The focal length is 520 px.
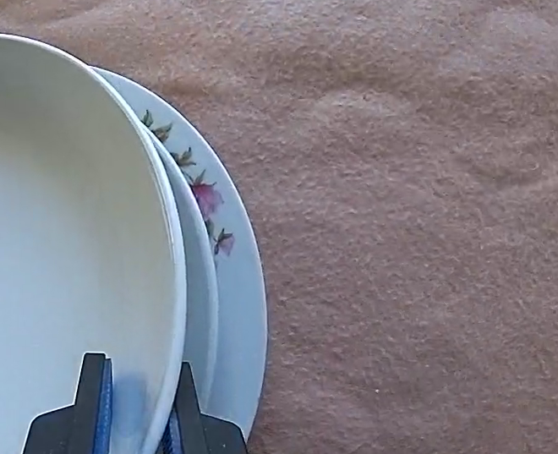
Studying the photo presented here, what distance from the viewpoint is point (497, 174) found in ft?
0.568

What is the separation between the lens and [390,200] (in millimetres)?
174

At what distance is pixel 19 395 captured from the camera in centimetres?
12.9

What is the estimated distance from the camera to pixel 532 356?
0.154m

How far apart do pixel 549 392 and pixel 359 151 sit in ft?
0.345

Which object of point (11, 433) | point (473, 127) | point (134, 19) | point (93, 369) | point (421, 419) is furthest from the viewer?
point (134, 19)

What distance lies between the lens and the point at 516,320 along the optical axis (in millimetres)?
158

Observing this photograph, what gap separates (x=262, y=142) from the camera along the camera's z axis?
0.184 meters

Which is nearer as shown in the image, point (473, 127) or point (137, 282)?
point (137, 282)

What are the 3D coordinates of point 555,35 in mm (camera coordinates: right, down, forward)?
(120, -76, 185)

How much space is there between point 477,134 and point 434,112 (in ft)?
0.058

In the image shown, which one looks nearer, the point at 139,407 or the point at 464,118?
the point at 139,407

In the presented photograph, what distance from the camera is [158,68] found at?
0.198 m

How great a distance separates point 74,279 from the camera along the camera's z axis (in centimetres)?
13.6

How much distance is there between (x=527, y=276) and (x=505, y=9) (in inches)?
4.26

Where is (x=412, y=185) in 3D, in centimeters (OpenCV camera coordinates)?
(4.6, -1.4, 17.5)

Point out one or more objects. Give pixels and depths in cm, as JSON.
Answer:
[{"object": "plain white plate", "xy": [200, 257], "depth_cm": 12.9}, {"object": "pink fleece cloth", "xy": [464, 128], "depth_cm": 17.9}]

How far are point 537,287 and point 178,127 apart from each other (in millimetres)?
130
